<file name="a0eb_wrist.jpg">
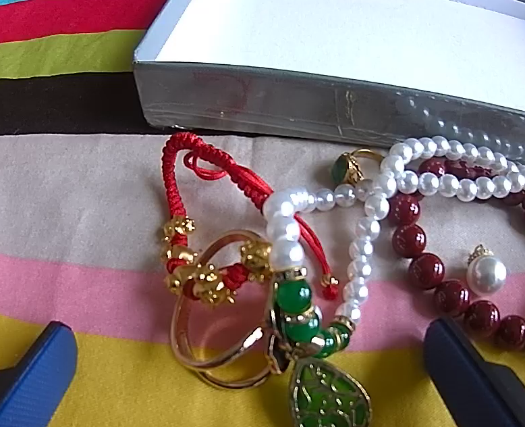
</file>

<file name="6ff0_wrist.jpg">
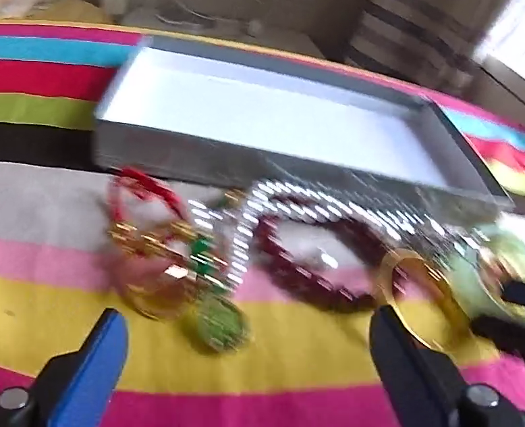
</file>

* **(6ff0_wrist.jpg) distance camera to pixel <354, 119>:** 36.9cm
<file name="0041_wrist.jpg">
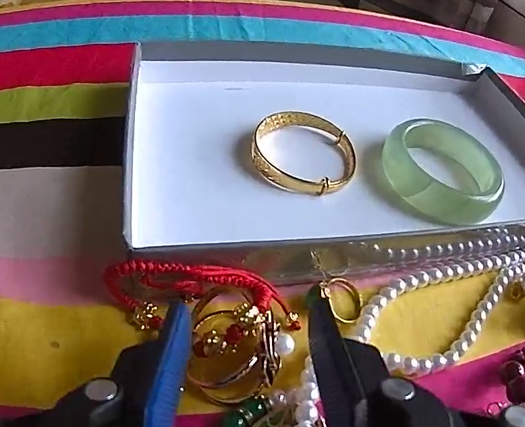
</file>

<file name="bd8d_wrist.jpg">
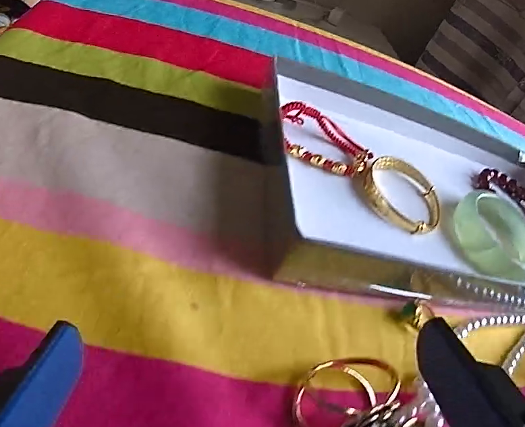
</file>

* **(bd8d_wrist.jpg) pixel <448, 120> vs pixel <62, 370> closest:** pixel <62, 370>
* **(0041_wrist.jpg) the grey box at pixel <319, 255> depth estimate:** 15.9cm
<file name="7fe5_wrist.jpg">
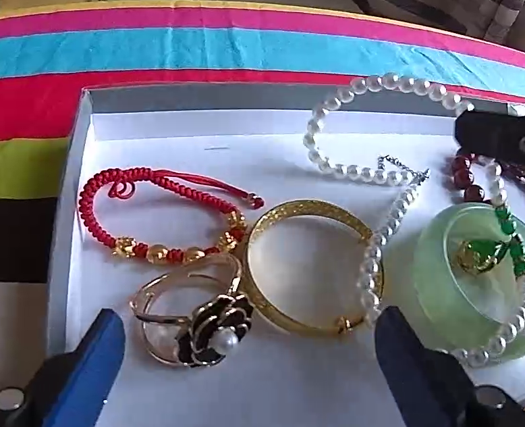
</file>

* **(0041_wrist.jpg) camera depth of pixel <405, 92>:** 30.6cm
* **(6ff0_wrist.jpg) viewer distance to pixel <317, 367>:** 17.3cm
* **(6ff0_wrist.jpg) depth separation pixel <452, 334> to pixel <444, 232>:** 4.4cm
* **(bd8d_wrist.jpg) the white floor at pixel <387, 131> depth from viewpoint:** 32.2cm
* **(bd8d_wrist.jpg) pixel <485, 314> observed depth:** 22.0cm
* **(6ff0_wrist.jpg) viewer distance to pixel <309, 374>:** 16.9cm
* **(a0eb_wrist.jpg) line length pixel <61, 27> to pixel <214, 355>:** 22.4cm
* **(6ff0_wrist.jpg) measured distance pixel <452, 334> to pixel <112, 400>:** 17.4cm
